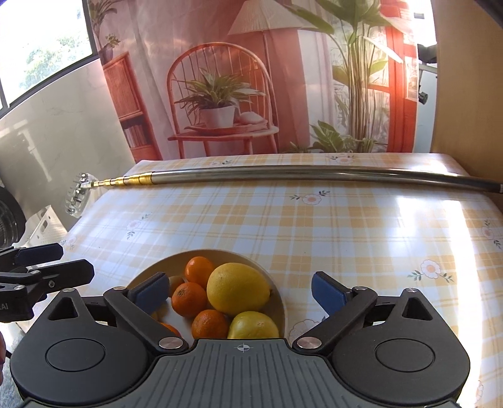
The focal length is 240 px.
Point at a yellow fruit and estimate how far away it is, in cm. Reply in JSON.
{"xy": [236, 288], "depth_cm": 20.9}
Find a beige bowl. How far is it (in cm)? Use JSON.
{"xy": [172, 265], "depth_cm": 28.8}
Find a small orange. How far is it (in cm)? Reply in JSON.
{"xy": [210, 323], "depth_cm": 20.2}
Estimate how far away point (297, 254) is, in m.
0.295
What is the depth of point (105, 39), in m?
0.669
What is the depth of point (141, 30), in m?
0.628
